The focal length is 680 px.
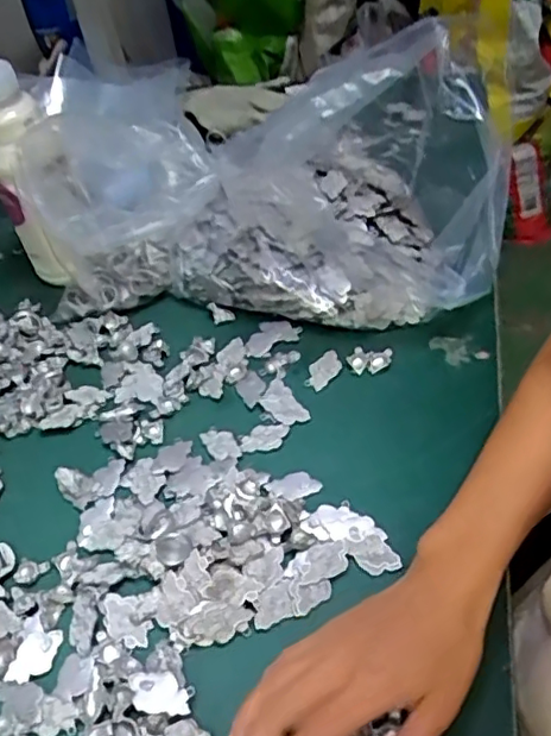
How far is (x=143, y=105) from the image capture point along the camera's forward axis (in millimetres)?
769

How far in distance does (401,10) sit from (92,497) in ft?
5.369

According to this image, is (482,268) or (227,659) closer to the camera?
(227,659)

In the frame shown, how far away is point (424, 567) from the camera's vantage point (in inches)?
14.52

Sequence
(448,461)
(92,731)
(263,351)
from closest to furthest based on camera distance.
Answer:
(92,731)
(448,461)
(263,351)

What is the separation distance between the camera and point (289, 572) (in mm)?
421

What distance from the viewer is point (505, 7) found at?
4.907 feet

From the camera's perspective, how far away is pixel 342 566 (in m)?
0.418

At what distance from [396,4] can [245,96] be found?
1107 millimetres

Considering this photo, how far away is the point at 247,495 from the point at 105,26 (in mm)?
705

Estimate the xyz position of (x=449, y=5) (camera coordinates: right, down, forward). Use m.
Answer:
(0.378, -0.787, 1.498)

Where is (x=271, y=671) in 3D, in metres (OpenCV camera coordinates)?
(-0.002, 0.167, 0.369)

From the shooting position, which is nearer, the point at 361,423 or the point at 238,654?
the point at 238,654

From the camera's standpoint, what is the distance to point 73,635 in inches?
16.16

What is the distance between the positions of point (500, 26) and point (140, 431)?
141.0 cm

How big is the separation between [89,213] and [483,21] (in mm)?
1305

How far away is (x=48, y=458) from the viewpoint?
52.3 centimetres

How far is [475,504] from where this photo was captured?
15.01 inches

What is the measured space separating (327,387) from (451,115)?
222 millimetres

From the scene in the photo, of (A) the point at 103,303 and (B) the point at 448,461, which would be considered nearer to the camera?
(B) the point at 448,461

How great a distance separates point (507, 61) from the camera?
146.5 centimetres

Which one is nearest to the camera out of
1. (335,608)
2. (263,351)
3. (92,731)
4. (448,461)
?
(92,731)

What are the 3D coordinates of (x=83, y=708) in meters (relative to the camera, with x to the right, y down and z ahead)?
(-0.110, 0.194, 0.381)
